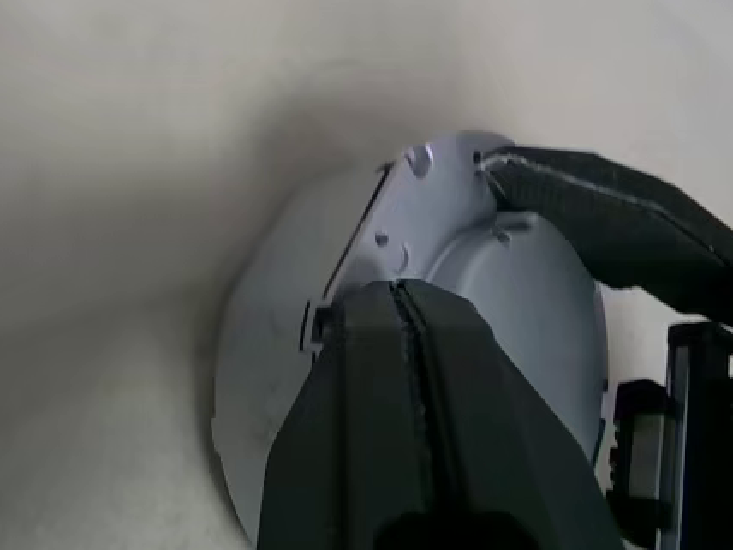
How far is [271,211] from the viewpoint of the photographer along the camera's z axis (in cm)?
14.1

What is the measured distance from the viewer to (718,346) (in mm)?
161

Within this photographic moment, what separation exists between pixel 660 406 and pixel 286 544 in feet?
0.395

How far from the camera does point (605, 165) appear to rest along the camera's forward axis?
0.443 feet

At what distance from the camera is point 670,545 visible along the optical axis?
13.8cm

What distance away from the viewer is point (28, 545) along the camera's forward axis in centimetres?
10.1

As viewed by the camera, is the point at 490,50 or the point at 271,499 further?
the point at 490,50

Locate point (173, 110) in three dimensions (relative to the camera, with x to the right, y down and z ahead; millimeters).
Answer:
(-37, -32, 126)

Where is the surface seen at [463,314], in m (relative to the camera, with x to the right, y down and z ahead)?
(0.011, 0.005, 0.081)

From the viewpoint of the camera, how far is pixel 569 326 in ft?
0.483

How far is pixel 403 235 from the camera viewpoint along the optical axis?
11.3 cm

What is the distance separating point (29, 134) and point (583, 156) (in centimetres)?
10.2

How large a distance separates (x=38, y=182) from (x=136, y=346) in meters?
0.032

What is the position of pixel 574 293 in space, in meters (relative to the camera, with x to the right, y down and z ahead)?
(0.045, 0.004, 0.148)

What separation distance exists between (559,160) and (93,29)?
0.297 feet

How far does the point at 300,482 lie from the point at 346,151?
11.1 cm

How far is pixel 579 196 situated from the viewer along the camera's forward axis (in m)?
0.134

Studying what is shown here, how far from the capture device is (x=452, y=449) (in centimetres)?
6.2

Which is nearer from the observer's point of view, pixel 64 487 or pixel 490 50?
pixel 64 487

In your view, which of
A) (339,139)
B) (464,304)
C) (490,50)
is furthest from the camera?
(490,50)

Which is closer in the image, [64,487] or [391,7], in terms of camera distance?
[64,487]

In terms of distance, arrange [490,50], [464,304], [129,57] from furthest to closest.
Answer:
[490,50]
[129,57]
[464,304]

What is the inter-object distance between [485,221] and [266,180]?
0.046m
